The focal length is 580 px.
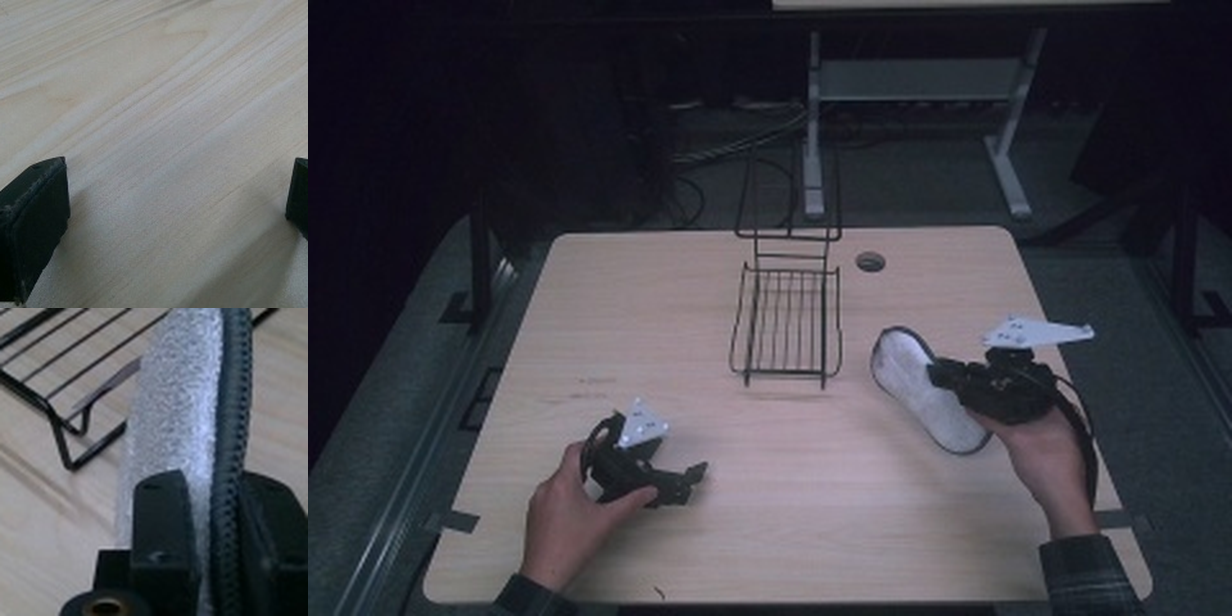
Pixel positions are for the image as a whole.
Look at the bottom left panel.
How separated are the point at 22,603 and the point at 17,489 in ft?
0.20

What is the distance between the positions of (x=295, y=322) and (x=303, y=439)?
9.2 cm

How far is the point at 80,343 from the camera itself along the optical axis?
337 millimetres

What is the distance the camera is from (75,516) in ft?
0.85

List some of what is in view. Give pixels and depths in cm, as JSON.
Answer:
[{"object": "white insole", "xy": [192, 383], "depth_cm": 12.8}]

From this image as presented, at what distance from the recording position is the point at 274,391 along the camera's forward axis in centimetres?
30.0

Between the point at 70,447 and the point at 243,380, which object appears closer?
the point at 243,380

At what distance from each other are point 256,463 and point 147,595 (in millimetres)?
200

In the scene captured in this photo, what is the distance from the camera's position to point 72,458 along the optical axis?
11.07 inches

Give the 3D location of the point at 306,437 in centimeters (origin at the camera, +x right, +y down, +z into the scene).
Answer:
(7.3, -1.2, 27.7)

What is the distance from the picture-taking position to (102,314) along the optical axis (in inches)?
13.95

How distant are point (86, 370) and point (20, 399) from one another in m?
0.04

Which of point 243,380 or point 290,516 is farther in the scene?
point 243,380

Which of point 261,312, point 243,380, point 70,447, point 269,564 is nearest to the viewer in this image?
point 269,564

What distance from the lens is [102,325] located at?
34.8 centimetres

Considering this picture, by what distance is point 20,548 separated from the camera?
249 mm

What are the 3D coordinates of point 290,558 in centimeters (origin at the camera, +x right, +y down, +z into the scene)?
(1.8, 1.3, 7.6)

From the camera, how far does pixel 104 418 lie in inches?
11.65
